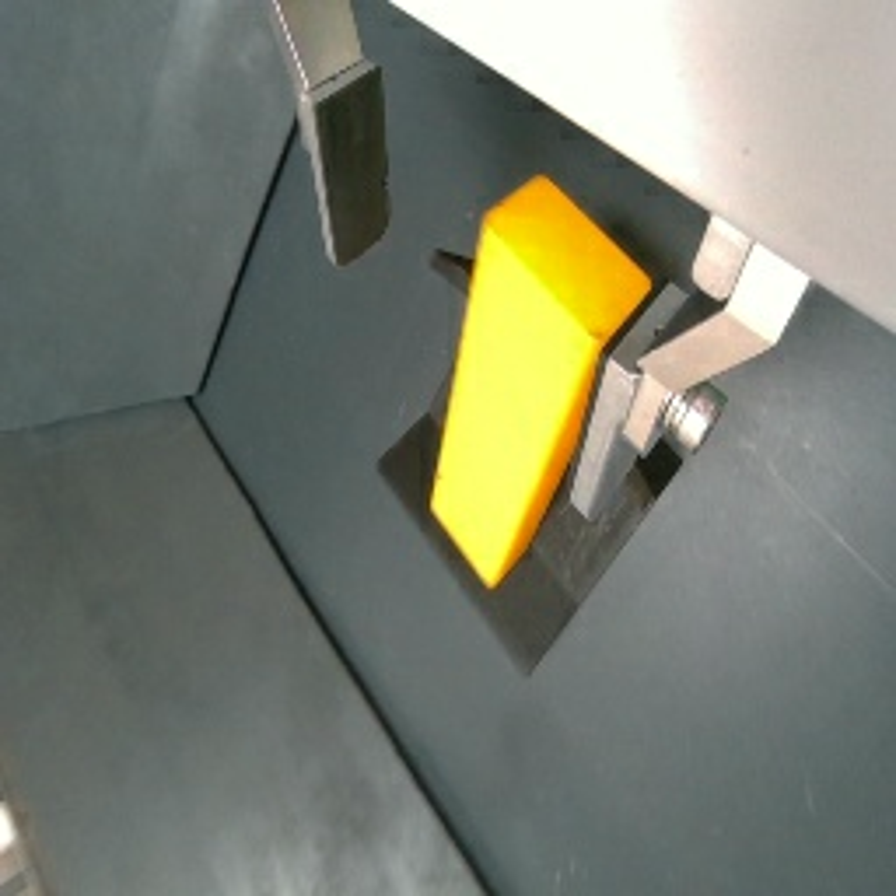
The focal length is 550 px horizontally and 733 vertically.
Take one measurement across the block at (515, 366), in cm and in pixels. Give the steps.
Actual size ≈ 14.6 cm
Opposite edges: (443, 523), (584, 218)
Size in pixels = √((584 − 443)² + (523 − 218)²) = 336 px
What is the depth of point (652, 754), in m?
0.28
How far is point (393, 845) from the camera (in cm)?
34.1
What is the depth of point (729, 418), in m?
0.25
